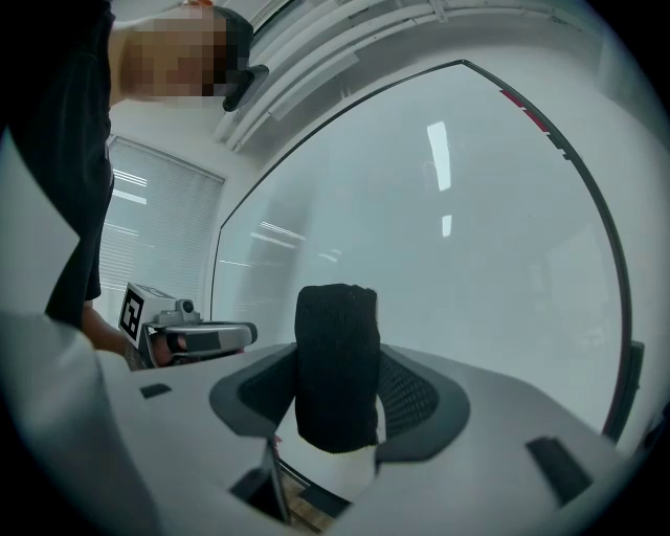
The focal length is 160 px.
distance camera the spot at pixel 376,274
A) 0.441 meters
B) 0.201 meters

B

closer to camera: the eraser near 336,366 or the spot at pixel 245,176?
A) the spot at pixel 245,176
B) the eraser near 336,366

B

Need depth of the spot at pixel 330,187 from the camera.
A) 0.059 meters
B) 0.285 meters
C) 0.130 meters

B

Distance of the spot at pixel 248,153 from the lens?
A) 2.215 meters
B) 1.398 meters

B

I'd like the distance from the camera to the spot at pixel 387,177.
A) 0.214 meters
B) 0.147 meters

A

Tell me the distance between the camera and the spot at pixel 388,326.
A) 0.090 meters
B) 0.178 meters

B

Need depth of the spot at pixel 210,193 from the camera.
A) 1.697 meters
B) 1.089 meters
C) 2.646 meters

B

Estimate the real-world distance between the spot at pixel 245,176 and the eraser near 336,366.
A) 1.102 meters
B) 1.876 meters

B

